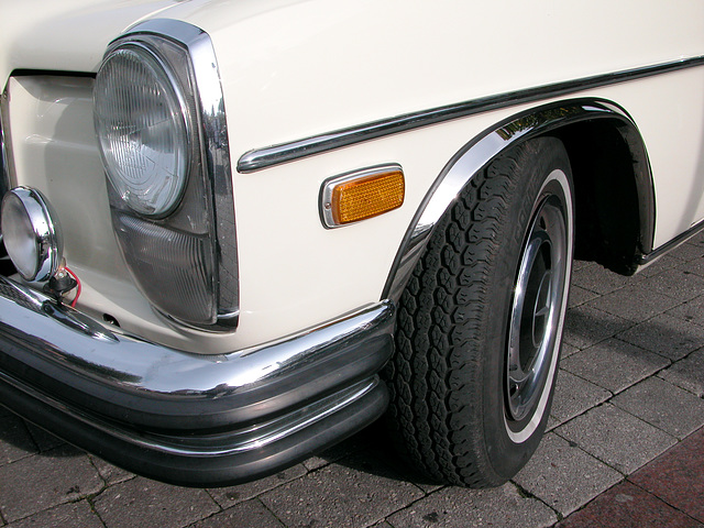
Let me know how far beyond the black tire near (485, 322) the steel wheel rim near (537, 310) sits along the viewing direction. (Unit: metres) Answer in JSON.
Answer:
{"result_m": 0.25}
Verify: the headlight glass near (171, 172) has smaller depth from the camera than the gray paving stone near (616, 438). Answer in JSON.
Answer:
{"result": true}
How far into the scene is pixel (78, 99), counting from the camera (metres)? Answer in JSON.
Answer:
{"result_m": 1.57}
Distance, the headlight glass near (171, 172) to the gray paving stone near (616, 438) (metres)? Answer in JSON.
Answer:
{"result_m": 1.02}
